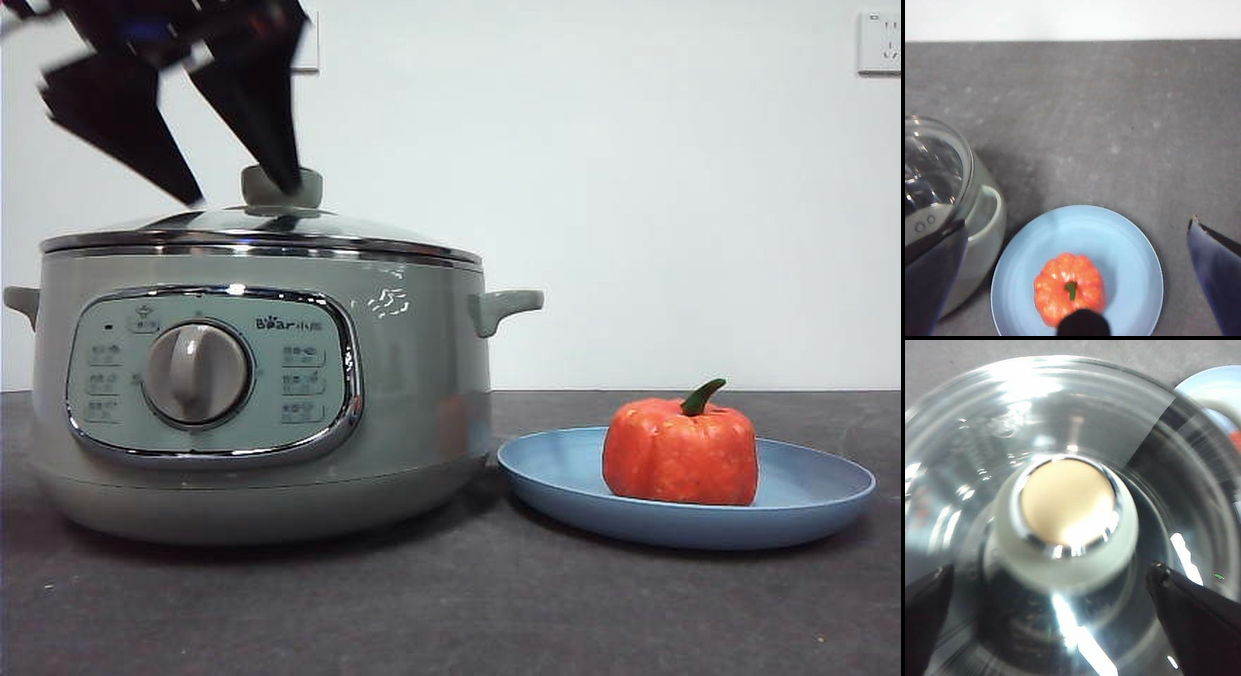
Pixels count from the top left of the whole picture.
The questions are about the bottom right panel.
### Could you work out how far sideways the hand must move to line up with the knob at (1065, 523)?
0.5 cm right

### image from the wrist: is it up or down to get on the knob at (1065, 523)
up

